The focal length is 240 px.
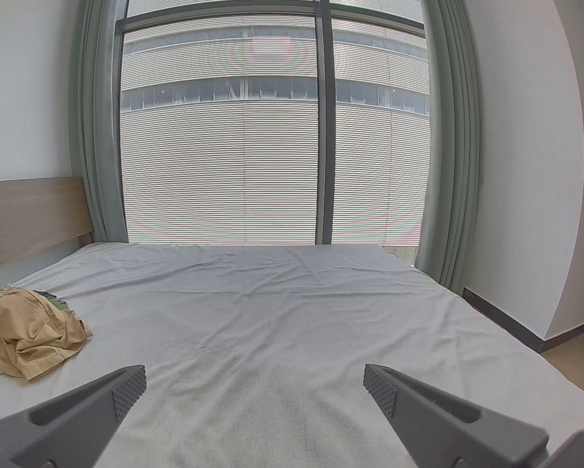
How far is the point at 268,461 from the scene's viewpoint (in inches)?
10.11

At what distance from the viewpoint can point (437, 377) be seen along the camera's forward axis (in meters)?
0.426

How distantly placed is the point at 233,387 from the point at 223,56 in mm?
1786

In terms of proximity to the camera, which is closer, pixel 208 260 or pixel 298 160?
pixel 208 260

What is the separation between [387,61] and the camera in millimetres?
1388

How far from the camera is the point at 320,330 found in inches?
23.98

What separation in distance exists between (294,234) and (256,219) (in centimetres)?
28.1

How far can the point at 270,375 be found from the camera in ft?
1.434

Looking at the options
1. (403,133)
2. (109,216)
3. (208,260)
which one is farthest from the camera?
(403,133)

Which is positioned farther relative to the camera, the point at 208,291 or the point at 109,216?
the point at 109,216

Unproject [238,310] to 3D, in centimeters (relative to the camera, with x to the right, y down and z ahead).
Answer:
(-15.9, 23.3, 68.5)

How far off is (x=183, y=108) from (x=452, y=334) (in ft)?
5.835

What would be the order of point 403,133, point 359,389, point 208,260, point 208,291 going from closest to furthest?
point 359,389
point 208,291
point 208,260
point 403,133

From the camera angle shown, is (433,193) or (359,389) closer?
(359,389)

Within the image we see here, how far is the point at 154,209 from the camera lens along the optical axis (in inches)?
56.38

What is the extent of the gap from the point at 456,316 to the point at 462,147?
4.075 feet

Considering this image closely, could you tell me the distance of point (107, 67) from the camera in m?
1.064

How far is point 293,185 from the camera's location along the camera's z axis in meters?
1.564

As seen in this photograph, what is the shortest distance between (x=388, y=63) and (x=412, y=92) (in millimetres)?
251

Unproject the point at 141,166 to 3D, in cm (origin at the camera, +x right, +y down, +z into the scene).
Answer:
(-100.0, -47.5, 137.5)

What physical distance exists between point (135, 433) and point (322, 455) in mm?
306

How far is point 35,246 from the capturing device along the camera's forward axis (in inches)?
31.24

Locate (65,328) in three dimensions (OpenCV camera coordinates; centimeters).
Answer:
(-56.4, 23.6, 40.1)
